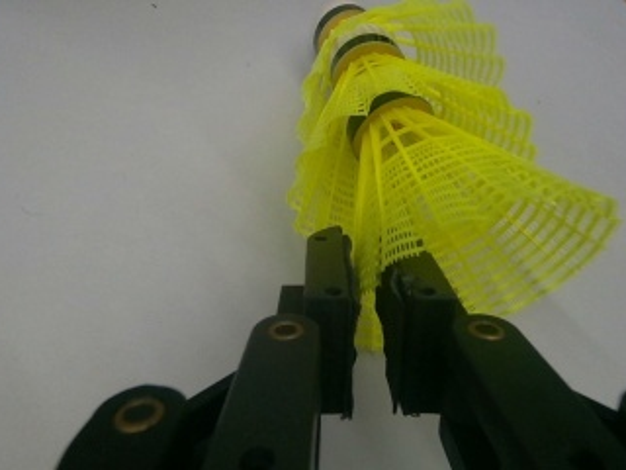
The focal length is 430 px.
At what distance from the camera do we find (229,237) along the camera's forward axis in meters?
0.132

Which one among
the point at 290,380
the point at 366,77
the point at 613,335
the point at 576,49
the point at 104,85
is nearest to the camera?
the point at 290,380

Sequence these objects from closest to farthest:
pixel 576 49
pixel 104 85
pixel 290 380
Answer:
pixel 290 380 → pixel 104 85 → pixel 576 49

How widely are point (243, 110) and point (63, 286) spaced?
0.086 m

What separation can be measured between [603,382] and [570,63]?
6.45 inches

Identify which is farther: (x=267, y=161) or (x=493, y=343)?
(x=267, y=161)

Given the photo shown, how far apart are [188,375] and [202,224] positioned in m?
0.046

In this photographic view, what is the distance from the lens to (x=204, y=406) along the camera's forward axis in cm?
6.2

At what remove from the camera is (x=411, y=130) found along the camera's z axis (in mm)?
96

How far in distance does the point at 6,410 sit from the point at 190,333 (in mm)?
44

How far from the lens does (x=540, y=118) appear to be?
0.610 feet

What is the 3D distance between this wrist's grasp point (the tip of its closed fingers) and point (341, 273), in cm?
3.3

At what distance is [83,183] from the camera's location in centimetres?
13.5

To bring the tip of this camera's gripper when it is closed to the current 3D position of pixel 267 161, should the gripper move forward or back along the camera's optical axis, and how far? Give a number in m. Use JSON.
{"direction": "forward", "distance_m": 0.038}

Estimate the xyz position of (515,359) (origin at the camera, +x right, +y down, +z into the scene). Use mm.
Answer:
(30, 18, 61)

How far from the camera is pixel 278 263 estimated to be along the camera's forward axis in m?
0.130

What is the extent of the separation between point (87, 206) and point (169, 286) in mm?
37

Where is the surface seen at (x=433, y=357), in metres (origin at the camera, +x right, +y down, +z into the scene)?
(0.021, 0.021, 0.074)

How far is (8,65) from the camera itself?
0.154 metres

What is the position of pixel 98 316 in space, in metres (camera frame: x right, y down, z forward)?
(-0.057, 0.022, 0.115)

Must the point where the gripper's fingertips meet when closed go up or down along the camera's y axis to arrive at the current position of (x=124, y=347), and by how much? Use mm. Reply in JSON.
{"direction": "down", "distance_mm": 23}

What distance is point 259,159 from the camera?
15.0 cm

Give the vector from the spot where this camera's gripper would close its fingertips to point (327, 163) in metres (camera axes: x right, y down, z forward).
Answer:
(-0.008, -0.026, 0.002)

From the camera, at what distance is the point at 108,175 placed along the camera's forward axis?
13.8cm

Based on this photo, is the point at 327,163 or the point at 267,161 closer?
the point at 327,163

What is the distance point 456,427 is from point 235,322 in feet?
0.224

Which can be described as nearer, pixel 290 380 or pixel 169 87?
pixel 290 380
